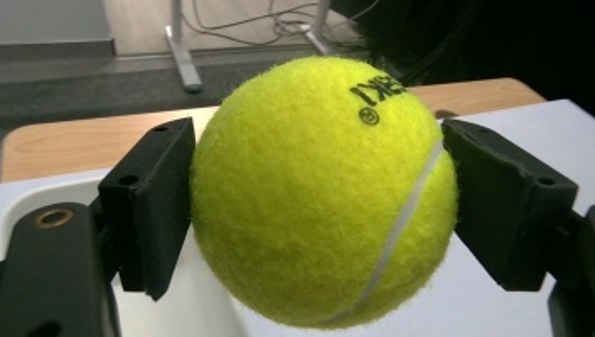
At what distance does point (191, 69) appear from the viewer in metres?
1.600

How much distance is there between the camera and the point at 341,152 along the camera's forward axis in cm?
7.7

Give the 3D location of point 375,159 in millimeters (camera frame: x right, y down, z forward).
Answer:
(16, -2, 78)

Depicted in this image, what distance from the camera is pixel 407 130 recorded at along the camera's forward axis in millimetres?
84

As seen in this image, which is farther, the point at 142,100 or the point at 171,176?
the point at 142,100

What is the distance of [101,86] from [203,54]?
52.7cm

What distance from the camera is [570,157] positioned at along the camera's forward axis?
0.510 m

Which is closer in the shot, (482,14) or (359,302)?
(359,302)

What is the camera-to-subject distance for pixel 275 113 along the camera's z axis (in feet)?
0.267

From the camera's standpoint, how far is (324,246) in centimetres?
7.7

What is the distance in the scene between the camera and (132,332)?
240mm

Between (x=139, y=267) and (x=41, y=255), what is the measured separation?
0.021 meters

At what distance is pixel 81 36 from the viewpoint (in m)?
1.515

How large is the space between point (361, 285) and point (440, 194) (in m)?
0.028

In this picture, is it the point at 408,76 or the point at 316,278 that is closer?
the point at 316,278

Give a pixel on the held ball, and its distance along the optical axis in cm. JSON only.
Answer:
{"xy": [324, 191], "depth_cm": 7.6}

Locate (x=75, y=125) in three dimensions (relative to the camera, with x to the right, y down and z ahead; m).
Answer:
(-0.239, -0.046, 0.386)

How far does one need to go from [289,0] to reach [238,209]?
273.7cm
